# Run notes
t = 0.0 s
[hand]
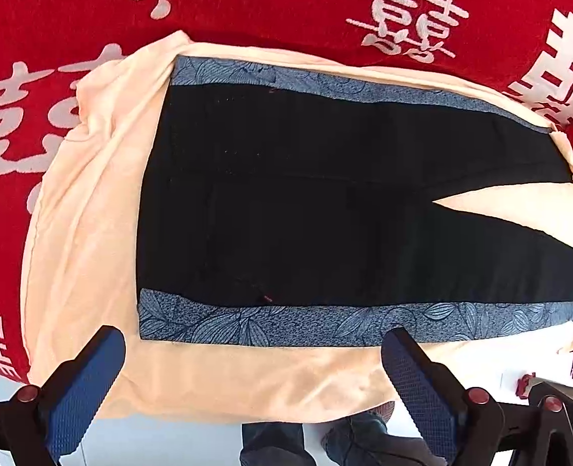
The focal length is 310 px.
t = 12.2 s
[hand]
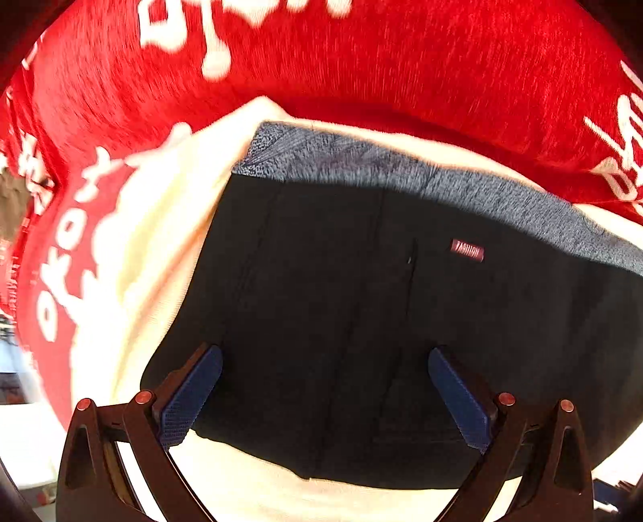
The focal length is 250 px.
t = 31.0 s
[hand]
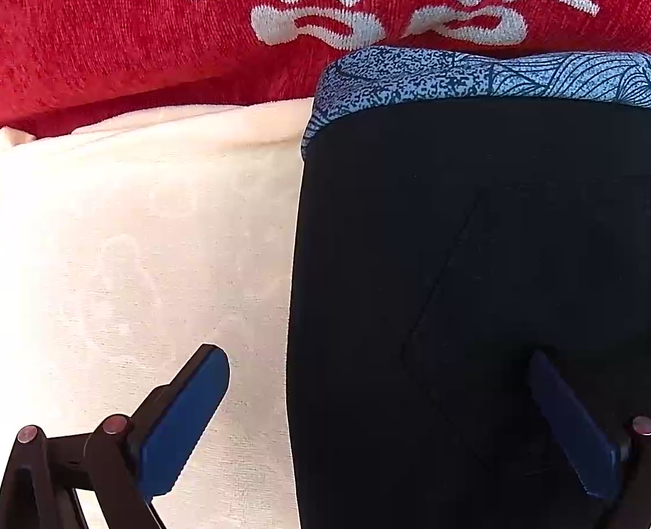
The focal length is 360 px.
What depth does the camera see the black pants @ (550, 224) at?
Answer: That's 12.4 cm.
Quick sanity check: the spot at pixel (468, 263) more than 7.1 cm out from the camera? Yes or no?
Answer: yes
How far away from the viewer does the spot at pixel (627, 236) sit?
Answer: Approximately 11.4 cm.
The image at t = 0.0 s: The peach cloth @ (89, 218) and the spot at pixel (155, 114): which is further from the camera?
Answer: That would be the spot at pixel (155, 114).
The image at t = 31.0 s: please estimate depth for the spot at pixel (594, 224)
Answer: Maybe 11.9 cm.
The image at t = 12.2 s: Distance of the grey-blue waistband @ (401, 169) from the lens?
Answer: Its depth is about 14.8 cm.
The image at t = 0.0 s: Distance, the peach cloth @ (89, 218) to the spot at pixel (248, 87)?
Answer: I'd say 26.2 cm.
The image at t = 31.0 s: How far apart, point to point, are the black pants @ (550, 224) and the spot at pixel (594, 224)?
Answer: Roughly 2.2 cm in a straight line.
